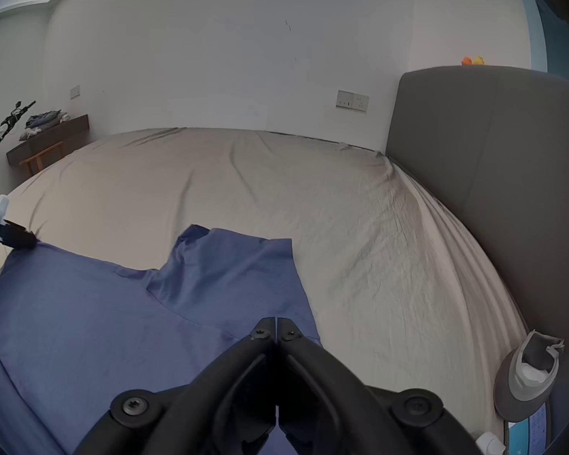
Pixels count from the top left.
From where the camera stands, is pixel 425,311 or pixel 150,231 closer?
[A] pixel 150,231
[B] pixel 425,311
Answer: B
the depth at pixel 261,221?
[A] 704 mm
[B] 370 mm
Answer: B
Tell me how far into the scene pixel 293,139 sits, measured from the camera.
[A] 552 mm
[B] 1002 mm
Answer: B
Depth comparison between pixel 292,90 and pixel 418,159: which is farther?
[A] pixel 418,159
[B] pixel 292,90
Answer: B
how far away is pixel 130,235 from the camera in this shot
[A] 297 mm
[B] 202 mm
[C] 438 mm
Answer: A
